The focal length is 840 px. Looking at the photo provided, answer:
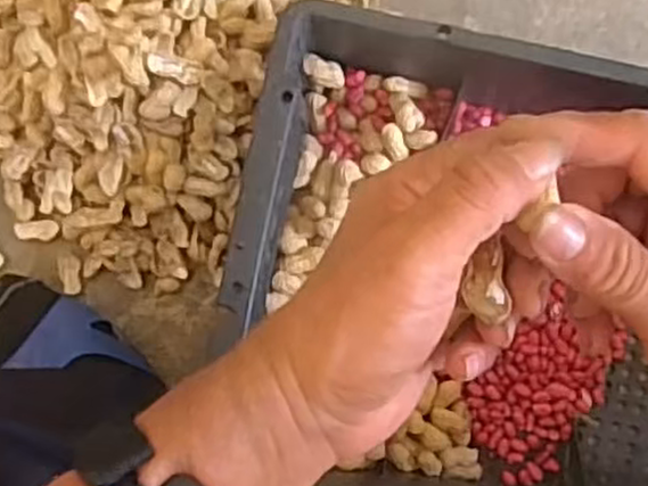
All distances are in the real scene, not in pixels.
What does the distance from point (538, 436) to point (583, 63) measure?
11.03 inches

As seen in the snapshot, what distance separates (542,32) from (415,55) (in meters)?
0.133

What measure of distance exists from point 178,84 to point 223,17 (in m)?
0.060

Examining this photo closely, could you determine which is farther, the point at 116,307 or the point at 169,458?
the point at 116,307

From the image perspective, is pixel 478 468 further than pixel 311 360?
Yes

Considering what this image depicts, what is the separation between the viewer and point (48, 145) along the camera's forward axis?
0.639 metres

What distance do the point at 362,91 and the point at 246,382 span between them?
0.392 m

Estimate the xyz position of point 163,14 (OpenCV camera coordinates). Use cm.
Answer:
(-10.4, -14.9, 58.3)

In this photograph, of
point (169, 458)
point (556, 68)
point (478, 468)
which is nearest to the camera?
point (169, 458)

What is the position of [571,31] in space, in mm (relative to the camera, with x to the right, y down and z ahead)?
(197, -168, 671)

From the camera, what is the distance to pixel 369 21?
549mm

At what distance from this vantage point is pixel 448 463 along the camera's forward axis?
2.009 ft

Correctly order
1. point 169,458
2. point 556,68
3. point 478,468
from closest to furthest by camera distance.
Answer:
point 169,458, point 556,68, point 478,468

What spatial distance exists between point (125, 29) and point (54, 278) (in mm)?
205

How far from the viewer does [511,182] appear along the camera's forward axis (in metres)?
0.256

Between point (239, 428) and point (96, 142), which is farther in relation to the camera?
point (96, 142)

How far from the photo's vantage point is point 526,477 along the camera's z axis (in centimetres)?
63.0

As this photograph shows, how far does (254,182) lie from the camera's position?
543 millimetres

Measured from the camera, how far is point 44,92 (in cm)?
61.2

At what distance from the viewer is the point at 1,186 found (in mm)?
669

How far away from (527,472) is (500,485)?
24 mm

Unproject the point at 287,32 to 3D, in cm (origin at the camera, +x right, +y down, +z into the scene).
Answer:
(-2.2, -13.2, 55.0)

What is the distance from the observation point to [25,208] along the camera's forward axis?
664 mm
